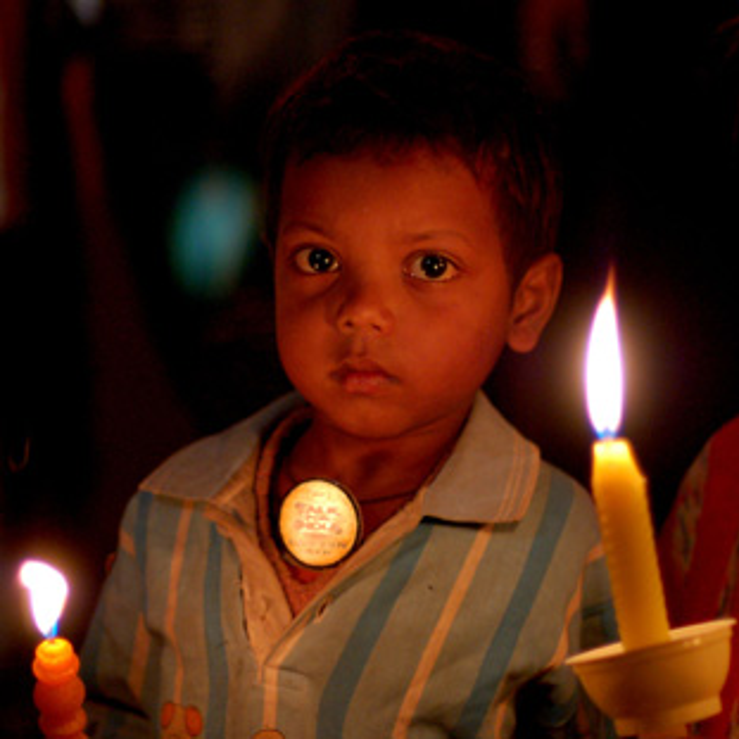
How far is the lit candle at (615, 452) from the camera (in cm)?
192.3
